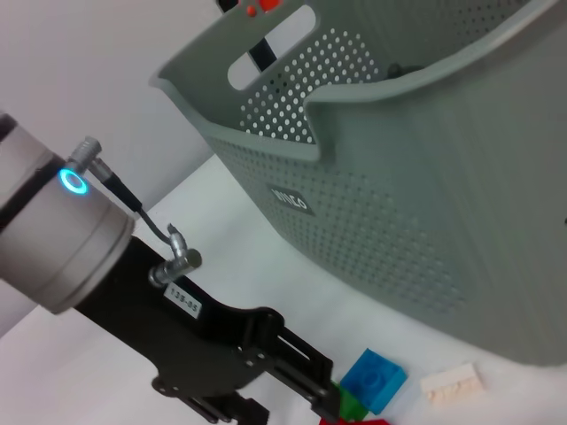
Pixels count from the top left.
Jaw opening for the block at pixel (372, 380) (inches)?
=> I'd estimate 1.3 inches.
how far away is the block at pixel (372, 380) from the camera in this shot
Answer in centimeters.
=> Depth: 33.3 centimeters.
